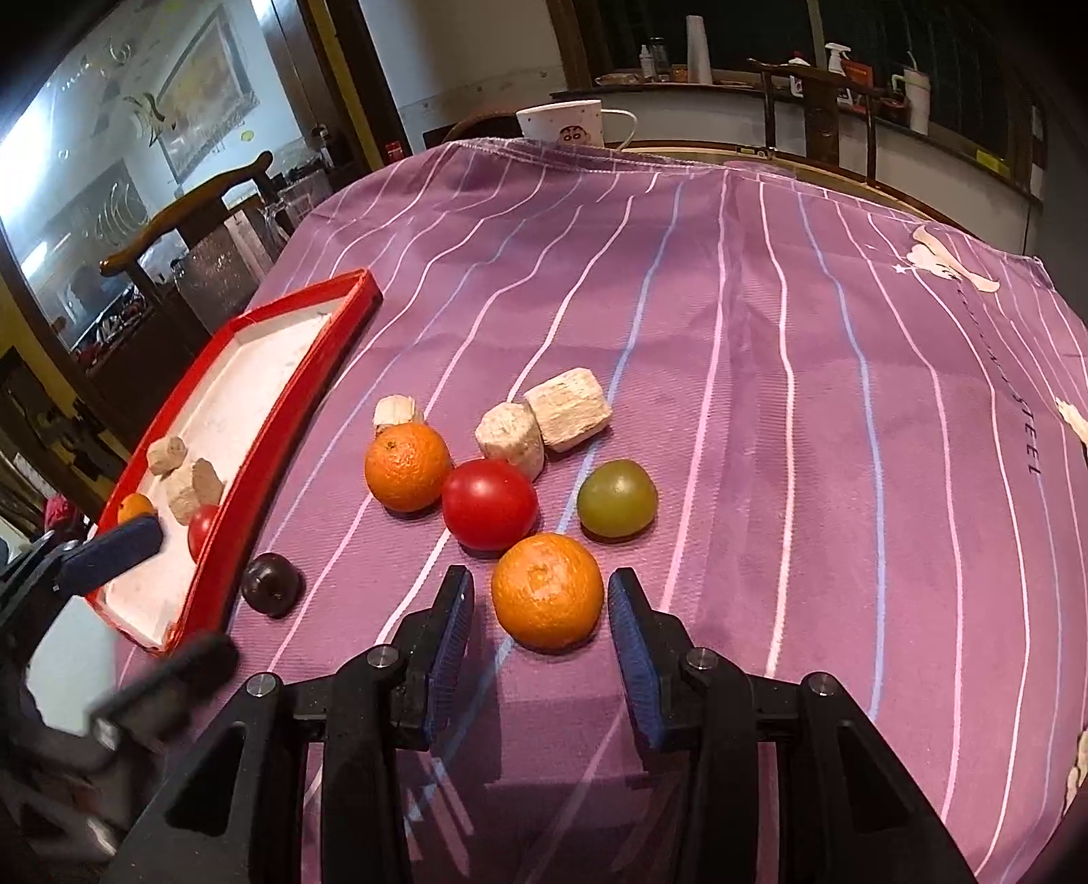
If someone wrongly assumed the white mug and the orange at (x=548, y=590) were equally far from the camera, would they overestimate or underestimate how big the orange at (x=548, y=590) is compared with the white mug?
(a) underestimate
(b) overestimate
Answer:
b
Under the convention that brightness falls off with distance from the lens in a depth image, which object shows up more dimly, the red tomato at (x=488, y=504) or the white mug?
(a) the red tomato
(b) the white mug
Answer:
b
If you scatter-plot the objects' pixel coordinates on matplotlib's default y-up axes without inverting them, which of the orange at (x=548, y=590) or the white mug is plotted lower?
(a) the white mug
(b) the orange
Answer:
a
